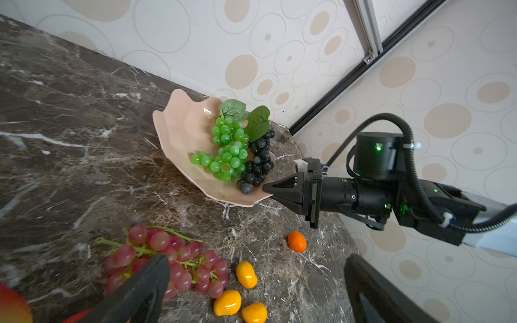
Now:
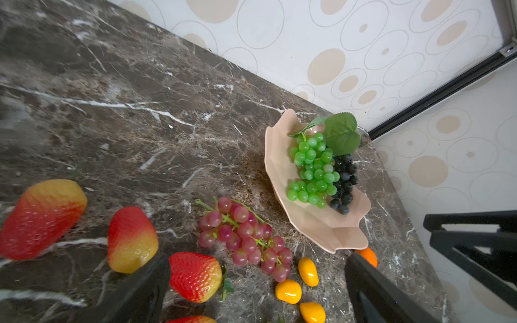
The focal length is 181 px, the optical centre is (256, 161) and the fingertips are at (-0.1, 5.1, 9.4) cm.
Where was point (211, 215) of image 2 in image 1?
[119, 253]
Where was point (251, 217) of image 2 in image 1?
[174, 239]
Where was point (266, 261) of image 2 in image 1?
[199, 282]
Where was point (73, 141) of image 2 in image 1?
out of view
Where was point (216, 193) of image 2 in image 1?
[128, 223]
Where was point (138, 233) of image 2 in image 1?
out of view
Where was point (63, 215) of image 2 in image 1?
out of view
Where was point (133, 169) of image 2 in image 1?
out of view
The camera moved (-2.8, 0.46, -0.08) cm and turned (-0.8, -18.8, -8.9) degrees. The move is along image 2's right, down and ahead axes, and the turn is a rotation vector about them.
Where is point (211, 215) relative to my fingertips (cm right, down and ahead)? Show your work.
Match in image 1: (119, 253)
Lens distortion: small
Without the rotation = (119, 253) rotated by (0.8, 18.8, 8.9) degrees = (187, 220)
Parallax in x = 187 - 211 = -24 px
Pixels from centre = 187 - 256 = -69 px
Depth = (focal length · move right - pixels from centre · move ahead) / parallax = (181 · (-2.8) - (-69) · (-0.08)) / (-24) = (-506.8 - 5.52) / (-24) = -512.32 / (-24) = 21.3 cm
Right of the camera ≈ -5.3 cm
Down from the camera ≈ 6.0 cm
Offset = (right, down, depth) - fingertips = (-5.3, 6.0, 21.3) - (-0.1, 5.1, 9.4) = (-5.2, 0.9, 11.9) cm
Would the fingertips close on that exact spot? no
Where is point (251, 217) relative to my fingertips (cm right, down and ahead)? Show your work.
Match in image 1: (174, 239)
Lens distortion: small
Without the rotation = (174, 239) rotated by (0.8, 18.8, 8.9) degrees = (229, 221)
Parallax in x = 229 - 251 = -22 px
Pixels from centre = 229 - 256 = -27 px
Depth = (focal length · move right - pixels from centre · move ahead) / parallax = (181 · (-2.8) - (-27) · (-0.08)) / (-22) = (-506.8 - 2.16) / (-22) = -508.96 / (-22) = 23.1 cm
Right of the camera ≈ -0.6 cm
Down from the camera ≈ 6.7 cm
Offset = (right, down, depth) - fingertips = (-0.6, 6.7, 23.1) - (-0.1, 5.1, 9.4) = (-0.5, 1.6, 13.7) cm
Would the fingertips close on that exact spot? no
